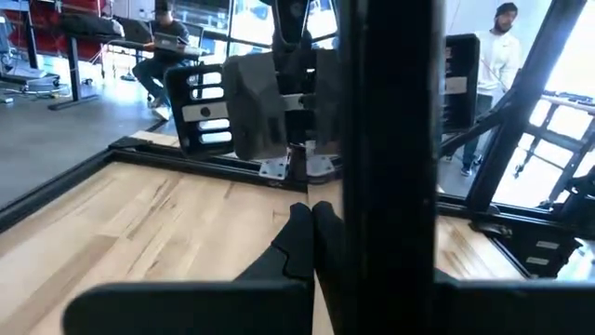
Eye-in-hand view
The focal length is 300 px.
[INFO] camera depth of the surface at (534, 100): 49.9 cm
[INFO] farther item, the surface at (579, 190) vs the surface at (254, 85): The surface at (579, 190)
[INFO] larger camera distance the surface at (324, 53) or the surface at (523, 102): The surface at (523, 102)
[INFO] camera-to-surface at (47, 135) distance: 248.8 cm
[INFO] true distance the surface at (254, 85) to the surface at (534, 100): 53.8 cm
